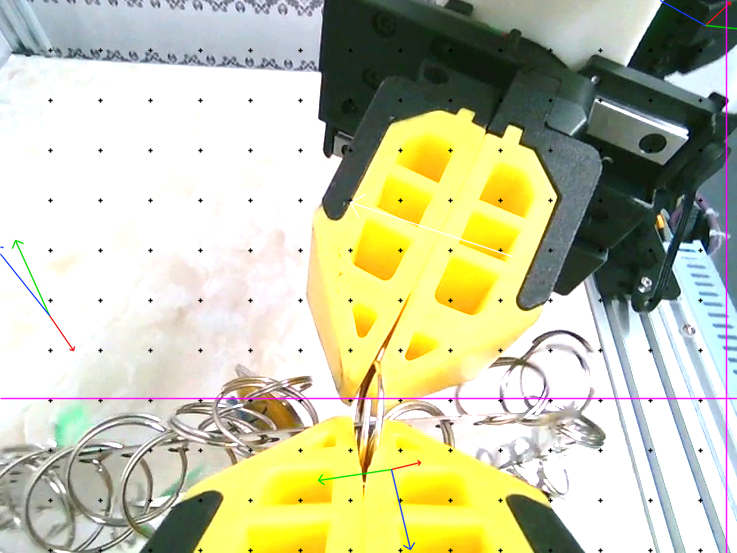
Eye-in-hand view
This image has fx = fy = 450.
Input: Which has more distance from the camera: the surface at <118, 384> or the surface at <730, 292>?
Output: the surface at <730, 292>
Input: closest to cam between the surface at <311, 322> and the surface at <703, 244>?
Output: the surface at <311, 322>
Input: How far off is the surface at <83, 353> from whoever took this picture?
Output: 36.4 cm
